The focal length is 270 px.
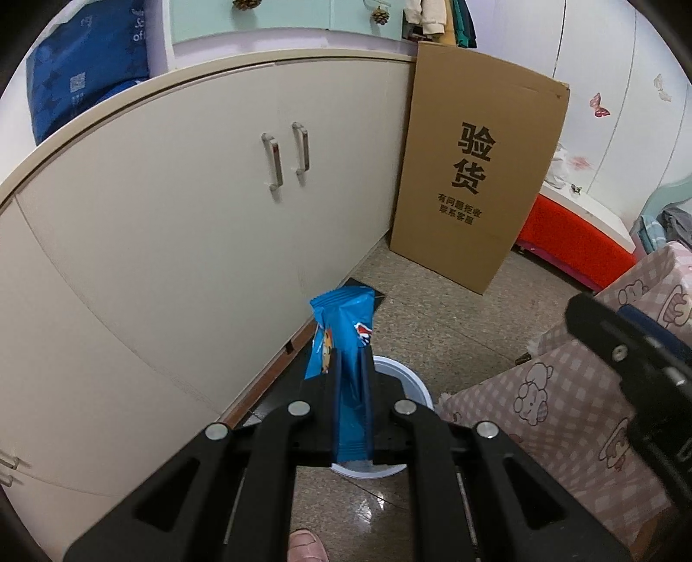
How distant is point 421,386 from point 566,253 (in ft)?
3.445

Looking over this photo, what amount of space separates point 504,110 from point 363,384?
0.765 meters

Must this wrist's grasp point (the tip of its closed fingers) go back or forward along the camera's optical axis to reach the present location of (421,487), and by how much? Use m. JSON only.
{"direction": "back", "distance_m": 0.086}

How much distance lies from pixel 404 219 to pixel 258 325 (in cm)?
65.6

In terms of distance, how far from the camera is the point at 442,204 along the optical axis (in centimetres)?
82.2

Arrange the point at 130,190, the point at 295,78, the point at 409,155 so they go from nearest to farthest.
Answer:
the point at 130,190 → the point at 295,78 → the point at 409,155

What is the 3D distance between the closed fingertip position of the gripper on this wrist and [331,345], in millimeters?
10

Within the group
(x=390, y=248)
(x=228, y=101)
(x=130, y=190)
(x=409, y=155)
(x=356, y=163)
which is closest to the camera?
(x=130, y=190)

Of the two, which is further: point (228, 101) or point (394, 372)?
point (394, 372)

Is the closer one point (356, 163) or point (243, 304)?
point (243, 304)

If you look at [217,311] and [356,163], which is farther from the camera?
[356,163]

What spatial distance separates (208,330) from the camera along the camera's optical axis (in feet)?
1.440

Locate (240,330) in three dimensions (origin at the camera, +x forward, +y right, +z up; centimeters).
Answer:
(52.7, -22.9, -8.7)

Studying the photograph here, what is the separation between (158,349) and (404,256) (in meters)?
0.938

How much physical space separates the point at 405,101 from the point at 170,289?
77.7 centimetres

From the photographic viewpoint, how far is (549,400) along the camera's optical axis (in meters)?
0.218

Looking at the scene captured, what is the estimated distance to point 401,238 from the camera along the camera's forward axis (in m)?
1.024

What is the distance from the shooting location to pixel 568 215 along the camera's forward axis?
0.818 m

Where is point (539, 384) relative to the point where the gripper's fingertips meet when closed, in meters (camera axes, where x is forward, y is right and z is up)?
(0.112, 0.229, -0.080)

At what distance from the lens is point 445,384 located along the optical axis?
74.5cm

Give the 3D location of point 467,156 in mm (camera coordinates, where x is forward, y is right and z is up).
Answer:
(658, 350, 390)

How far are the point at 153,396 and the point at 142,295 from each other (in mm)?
215

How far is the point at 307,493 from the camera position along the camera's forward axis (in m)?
0.542

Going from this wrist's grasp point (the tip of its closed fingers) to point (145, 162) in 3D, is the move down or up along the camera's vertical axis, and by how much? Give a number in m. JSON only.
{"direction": "up", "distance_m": 0.179}

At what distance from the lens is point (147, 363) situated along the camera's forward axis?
331 mm

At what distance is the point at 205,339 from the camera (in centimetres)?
44.1

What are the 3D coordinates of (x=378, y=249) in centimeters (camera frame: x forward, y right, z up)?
(110.1, 12.5, 16.5)
